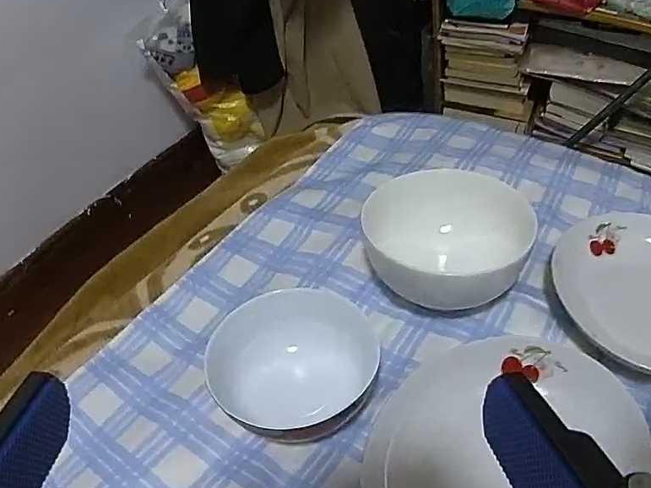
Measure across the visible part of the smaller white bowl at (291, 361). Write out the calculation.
Physical size: about 10.2 cm
Edge pixels: (292, 288), (292, 433)
Apparent size = 433 - 288 = 145 px
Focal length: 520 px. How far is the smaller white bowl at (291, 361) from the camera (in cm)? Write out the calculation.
Depth = focal length * physical size / apparent size = 520 * 10.2 / 145 = 36.6 cm
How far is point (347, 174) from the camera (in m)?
0.565
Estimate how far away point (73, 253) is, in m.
1.205
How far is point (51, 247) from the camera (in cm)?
115.7
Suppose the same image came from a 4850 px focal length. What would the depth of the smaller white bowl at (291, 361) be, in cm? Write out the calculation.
Depth = focal length * physical size / apparent size = 4850 * 10.2 / 145 = 341.2 cm
